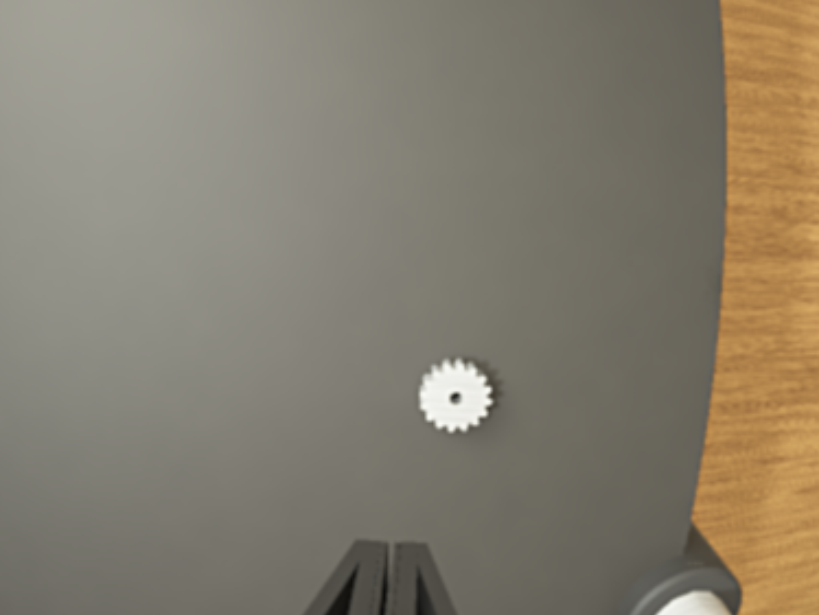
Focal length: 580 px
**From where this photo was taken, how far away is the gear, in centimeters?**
~30.0 cm

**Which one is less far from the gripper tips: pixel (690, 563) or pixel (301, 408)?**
pixel (301, 408)

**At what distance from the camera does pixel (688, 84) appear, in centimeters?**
~27.3 cm

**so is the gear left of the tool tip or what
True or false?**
false

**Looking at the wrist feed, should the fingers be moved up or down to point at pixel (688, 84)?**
up

